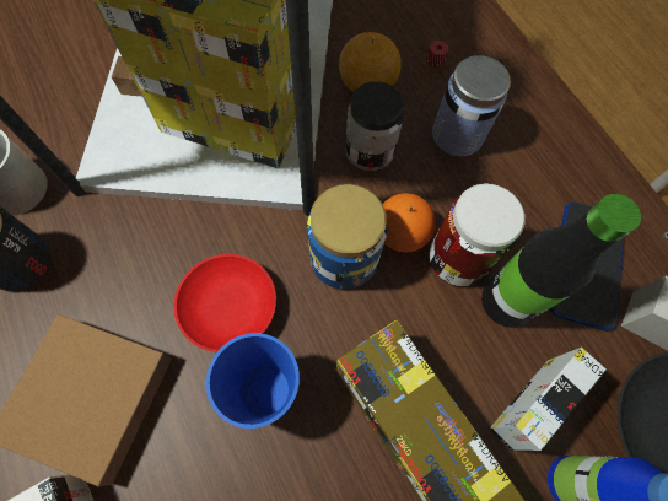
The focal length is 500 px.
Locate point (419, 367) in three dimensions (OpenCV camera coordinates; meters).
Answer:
(0.079, 0.108, 0.468)

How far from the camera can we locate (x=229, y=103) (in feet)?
1.677

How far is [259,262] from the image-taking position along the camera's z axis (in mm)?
578

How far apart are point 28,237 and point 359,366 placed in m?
0.366

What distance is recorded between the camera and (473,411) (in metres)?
0.523

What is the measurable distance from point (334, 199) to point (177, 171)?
22.5cm

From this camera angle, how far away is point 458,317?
1.834ft

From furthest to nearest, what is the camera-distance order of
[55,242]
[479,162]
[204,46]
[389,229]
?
[479,162], [55,242], [389,229], [204,46]

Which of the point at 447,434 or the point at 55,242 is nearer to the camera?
the point at 447,434

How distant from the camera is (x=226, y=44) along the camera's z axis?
430mm

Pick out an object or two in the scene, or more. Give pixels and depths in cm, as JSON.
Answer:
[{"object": "bottle", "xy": [623, 490], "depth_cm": 38.3}]

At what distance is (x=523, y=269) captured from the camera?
17.65 inches

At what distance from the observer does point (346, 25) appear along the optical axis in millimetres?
710

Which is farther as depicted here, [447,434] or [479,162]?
[479,162]

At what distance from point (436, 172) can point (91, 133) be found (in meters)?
0.427

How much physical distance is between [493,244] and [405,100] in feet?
0.942

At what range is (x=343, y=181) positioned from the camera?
61.8cm

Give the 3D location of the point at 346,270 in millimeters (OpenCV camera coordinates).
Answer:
(13, 20, 503)
